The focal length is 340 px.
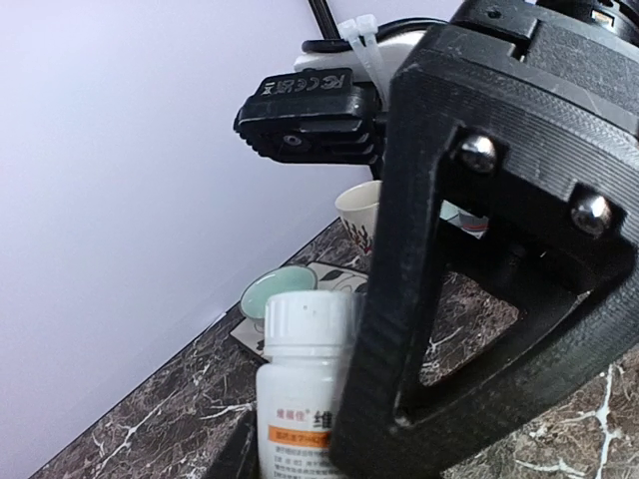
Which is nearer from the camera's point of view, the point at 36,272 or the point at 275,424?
the point at 275,424

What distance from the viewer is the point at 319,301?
7.7cm

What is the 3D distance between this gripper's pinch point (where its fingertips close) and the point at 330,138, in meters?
0.09

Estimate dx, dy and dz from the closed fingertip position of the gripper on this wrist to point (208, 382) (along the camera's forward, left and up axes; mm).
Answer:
(377, 157, -158)

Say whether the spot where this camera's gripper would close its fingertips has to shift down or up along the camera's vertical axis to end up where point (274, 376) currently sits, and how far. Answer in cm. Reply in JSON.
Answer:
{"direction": "up", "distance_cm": 2.4}

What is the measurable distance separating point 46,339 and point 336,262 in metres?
0.53

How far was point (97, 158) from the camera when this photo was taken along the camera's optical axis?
0.47m

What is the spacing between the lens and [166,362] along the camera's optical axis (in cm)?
57.2

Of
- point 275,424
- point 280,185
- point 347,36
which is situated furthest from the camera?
point 280,185

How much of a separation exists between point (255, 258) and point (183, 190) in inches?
8.01

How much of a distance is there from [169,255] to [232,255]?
5.02 inches

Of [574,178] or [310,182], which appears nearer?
[574,178]

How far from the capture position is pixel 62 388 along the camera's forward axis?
0.44 metres

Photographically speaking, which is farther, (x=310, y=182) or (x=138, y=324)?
(x=310, y=182)

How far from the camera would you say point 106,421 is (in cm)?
45.0

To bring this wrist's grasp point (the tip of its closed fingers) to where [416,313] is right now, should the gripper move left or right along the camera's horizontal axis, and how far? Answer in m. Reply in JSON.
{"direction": "right", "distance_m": 0.016}

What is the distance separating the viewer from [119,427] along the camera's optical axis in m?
0.43

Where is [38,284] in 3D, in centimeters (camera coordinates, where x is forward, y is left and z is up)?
(41.7, 42.8, -6.9)

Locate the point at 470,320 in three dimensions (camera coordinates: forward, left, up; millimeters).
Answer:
(392, -201, -100)

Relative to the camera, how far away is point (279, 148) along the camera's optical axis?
0.13 m

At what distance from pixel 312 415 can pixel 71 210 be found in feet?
1.78

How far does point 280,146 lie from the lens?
0.13 m

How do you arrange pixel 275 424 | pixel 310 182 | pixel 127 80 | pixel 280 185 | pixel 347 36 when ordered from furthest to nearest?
pixel 310 182 → pixel 280 185 → pixel 127 80 → pixel 347 36 → pixel 275 424

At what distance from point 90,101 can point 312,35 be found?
0.52 metres

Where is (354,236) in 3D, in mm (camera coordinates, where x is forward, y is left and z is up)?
(497, -64, 7)

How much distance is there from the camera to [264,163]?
675 millimetres

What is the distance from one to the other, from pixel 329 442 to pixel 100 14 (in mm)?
661
